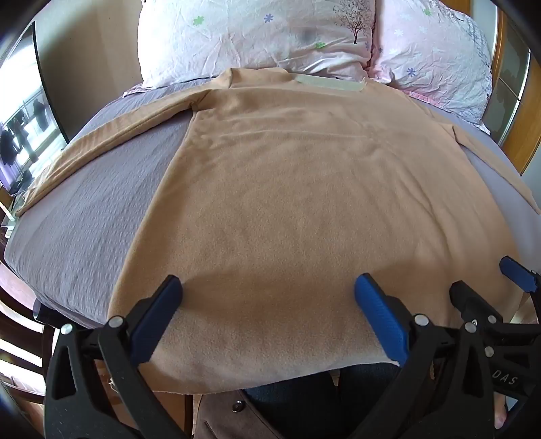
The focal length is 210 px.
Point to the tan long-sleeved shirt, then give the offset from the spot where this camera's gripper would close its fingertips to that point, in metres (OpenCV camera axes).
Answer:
(287, 176), offset (0.014, -0.073, 0.029)

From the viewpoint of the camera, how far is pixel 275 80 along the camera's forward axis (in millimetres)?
297

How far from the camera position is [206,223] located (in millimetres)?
133

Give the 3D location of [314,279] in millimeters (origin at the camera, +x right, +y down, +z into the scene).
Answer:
(24, 31, 111)

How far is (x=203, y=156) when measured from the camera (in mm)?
173

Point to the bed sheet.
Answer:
[95, 216]

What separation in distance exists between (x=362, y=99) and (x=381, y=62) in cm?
20.1

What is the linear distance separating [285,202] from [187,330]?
0.103 meters

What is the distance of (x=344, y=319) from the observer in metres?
0.097

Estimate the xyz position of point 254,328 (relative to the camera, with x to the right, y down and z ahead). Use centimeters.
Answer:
(-0.8, 5.2, 9.6)

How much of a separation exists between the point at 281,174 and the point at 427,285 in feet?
0.446

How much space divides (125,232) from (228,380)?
12.5cm

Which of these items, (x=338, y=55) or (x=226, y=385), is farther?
(x=338, y=55)

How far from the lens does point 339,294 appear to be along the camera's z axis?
0.346ft

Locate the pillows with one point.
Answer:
(257,34)

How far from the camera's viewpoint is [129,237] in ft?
0.420

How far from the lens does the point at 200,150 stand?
0.582 ft

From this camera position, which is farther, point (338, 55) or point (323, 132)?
point (338, 55)

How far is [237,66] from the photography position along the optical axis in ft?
1.023

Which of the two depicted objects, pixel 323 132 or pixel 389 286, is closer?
pixel 389 286
